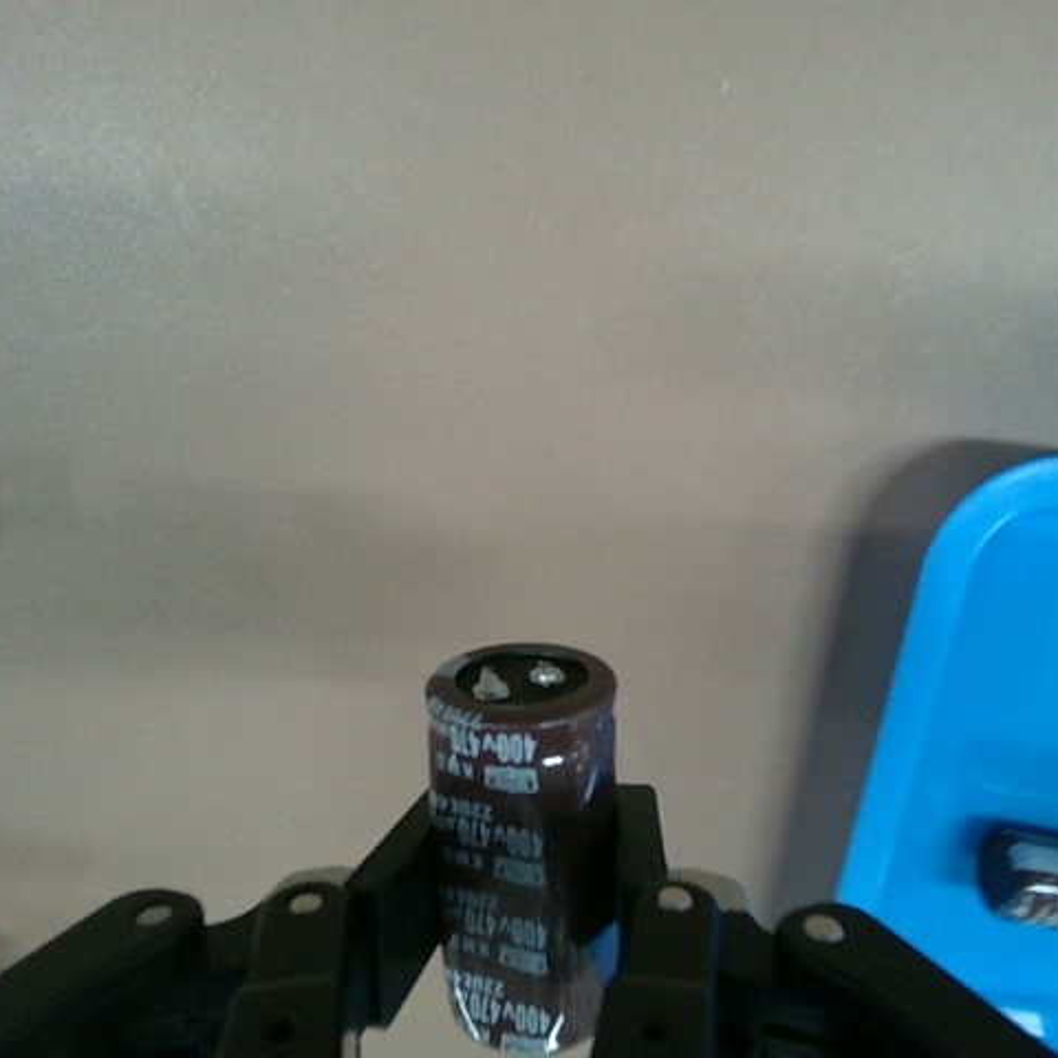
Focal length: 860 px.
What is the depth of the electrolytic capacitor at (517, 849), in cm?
13.5
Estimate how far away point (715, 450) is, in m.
0.262
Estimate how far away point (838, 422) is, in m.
0.260
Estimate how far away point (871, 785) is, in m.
0.265
